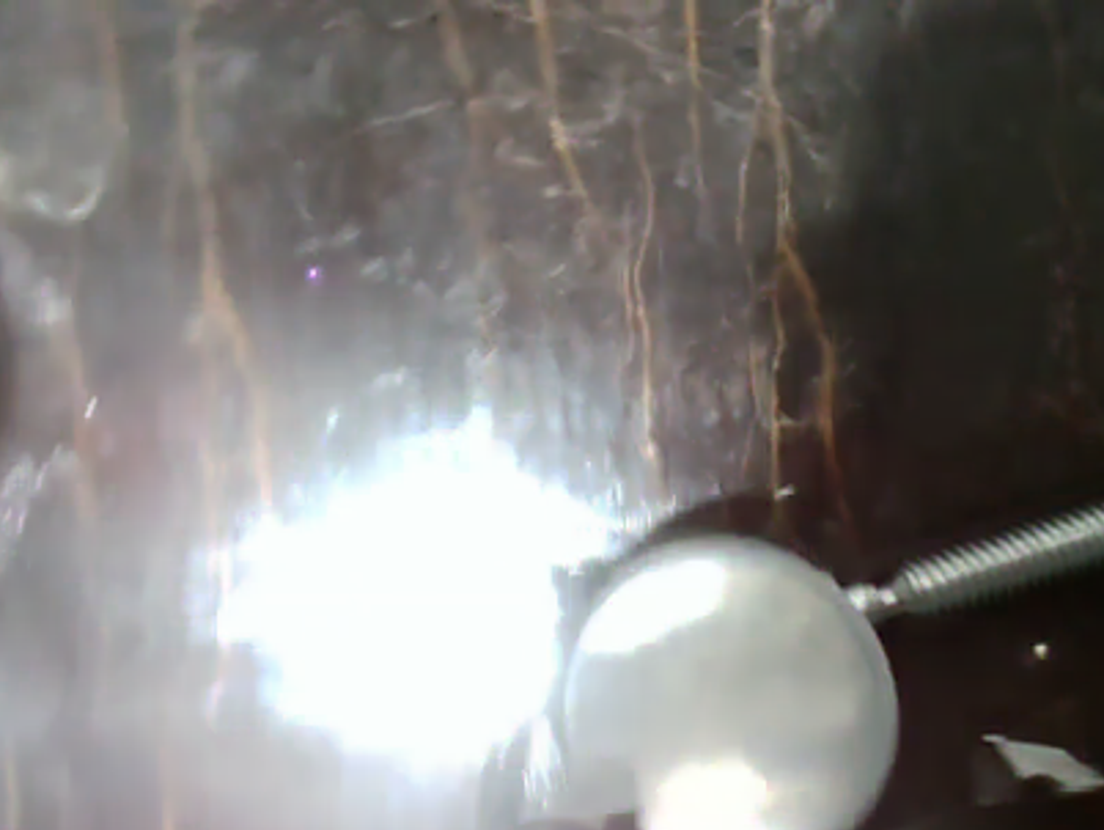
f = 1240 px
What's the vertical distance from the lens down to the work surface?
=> ~321 millimetres.
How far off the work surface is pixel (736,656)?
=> ~74 millimetres.
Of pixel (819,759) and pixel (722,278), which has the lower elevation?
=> Pixel (722,278).
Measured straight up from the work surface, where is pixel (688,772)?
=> ~73 millimetres.
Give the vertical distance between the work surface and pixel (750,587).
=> ~75 millimetres.
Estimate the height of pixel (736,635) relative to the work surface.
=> ~74 millimetres.
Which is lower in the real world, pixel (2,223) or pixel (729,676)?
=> Pixel (2,223).
